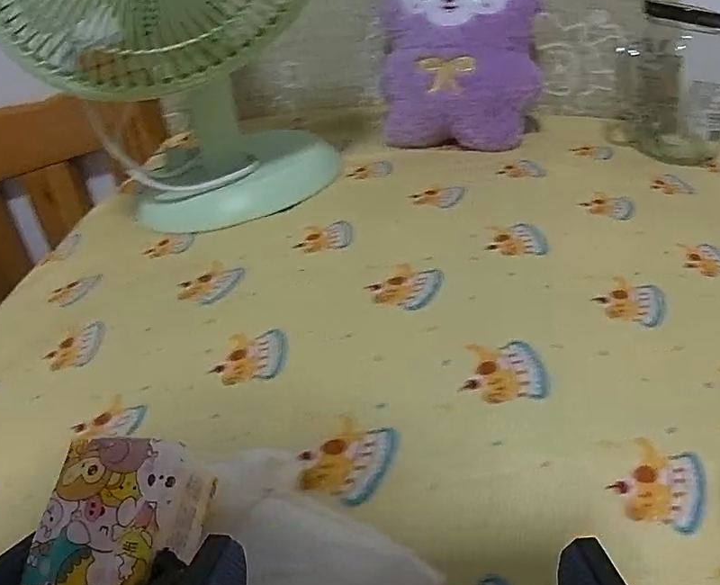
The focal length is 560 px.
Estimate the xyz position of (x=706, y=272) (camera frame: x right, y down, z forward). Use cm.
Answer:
(19.5, -2.0, 27.3)

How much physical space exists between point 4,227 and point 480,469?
0.79m

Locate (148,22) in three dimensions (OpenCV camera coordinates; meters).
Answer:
(-0.121, -0.160, 0.276)

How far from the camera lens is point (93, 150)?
0.61 m

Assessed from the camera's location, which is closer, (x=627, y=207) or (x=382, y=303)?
(x=382, y=303)

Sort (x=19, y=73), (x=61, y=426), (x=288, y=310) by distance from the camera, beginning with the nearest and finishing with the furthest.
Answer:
1. (x=61, y=426)
2. (x=288, y=310)
3. (x=19, y=73)

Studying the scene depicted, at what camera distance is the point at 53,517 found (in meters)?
0.13

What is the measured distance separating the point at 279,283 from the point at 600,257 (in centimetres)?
18.0

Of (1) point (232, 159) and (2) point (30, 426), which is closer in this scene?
(2) point (30, 426)

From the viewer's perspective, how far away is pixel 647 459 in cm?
17.6

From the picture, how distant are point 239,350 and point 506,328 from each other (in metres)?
0.13

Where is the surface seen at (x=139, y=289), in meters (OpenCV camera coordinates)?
(-0.138, -0.006, 0.332)

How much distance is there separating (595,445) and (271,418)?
5.06 inches

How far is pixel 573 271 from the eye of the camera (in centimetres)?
28.3

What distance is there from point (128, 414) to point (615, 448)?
0.21m

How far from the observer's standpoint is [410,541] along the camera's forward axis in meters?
0.17

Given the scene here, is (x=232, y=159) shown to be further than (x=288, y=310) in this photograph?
Yes

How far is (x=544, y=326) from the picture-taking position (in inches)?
9.72

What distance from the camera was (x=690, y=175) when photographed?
388 mm

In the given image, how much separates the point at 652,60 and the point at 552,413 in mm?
341

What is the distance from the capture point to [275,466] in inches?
7.16

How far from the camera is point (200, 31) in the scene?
29.8cm

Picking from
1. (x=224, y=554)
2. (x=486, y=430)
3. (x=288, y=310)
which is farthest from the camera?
(x=288, y=310)
